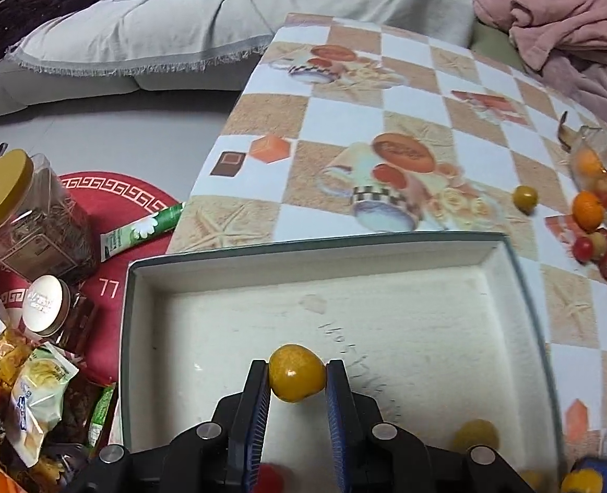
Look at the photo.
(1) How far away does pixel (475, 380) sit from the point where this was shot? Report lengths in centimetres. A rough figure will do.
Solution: approximately 15 centimetres
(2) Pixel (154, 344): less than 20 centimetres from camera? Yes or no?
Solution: yes
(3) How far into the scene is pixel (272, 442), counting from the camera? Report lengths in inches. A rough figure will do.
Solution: approximately 5 inches
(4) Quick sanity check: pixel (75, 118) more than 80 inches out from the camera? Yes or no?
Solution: no
